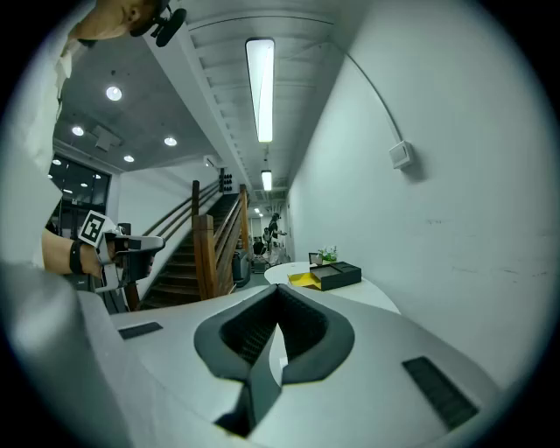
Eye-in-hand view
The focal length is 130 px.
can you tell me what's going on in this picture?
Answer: it's a fisheye view from a gripper in a white-walled room, with a white table holding a dark box, something yellow and a bit of greenery, a wooden staircase behind, and a person on the left holding a handheld device with a square marker on it.
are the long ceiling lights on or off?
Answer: they're on
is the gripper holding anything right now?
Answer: no, there's nothing between its fingers.
Measure the straight-line distance from the box seen at (338, 275) to point (339, 219). I need it in centimetres.
Answer: 52
What distance separates point (292, 149) from the camera? I need it in centimetres.
Answer: 233
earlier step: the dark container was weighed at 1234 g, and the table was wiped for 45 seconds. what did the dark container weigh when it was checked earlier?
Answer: 1234 g
Which is further into the scene, the box seen at (338, 275) or point (298, 171)?
Answer: point (298, 171)
